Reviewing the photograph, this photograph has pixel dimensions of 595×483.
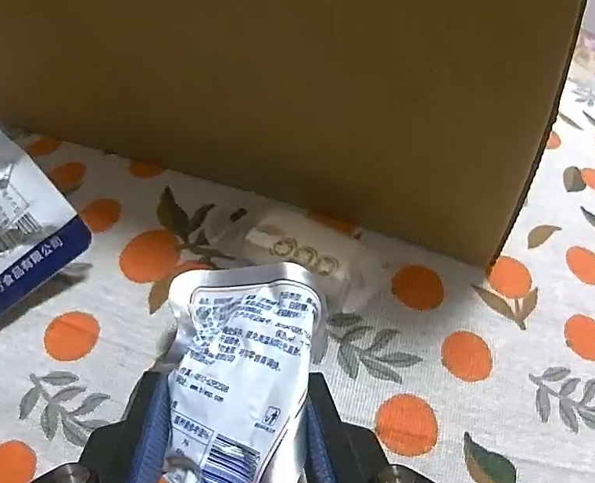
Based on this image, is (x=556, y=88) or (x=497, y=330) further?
(x=497, y=330)

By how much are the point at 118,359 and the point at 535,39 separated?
0.515 feet

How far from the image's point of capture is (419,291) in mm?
168

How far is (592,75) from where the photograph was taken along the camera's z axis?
0.944 metres

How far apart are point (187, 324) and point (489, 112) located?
0.340ft

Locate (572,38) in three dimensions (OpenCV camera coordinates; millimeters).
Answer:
(74, -53, 105)

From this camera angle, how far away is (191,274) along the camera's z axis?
13.1 centimetres

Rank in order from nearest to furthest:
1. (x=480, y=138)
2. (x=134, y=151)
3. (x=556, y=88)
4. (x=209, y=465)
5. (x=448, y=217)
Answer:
1. (x=209, y=465)
2. (x=556, y=88)
3. (x=480, y=138)
4. (x=448, y=217)
5. (x=134, y=151)

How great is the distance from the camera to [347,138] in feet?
0.525

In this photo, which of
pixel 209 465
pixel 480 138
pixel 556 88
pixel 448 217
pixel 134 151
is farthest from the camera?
pixel 134 151

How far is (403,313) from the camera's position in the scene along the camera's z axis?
0.531 feet

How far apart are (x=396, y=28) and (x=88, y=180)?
154 mm

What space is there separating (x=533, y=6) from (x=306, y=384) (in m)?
0.108

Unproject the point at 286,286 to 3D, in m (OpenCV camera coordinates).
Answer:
(-0.003, 0.011, 0.117)

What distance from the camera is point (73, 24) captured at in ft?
0.547

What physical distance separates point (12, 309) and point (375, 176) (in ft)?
0.466

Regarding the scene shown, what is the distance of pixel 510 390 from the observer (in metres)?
0.141

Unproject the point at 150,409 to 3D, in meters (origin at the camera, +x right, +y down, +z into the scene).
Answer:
(-0.028, 0.033, 0.088)

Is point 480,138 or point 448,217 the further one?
point 448,217

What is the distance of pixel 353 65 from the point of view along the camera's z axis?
139mm

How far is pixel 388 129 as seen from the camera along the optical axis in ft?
0.494

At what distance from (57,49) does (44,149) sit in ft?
0.215

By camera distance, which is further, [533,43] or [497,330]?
[497,330]
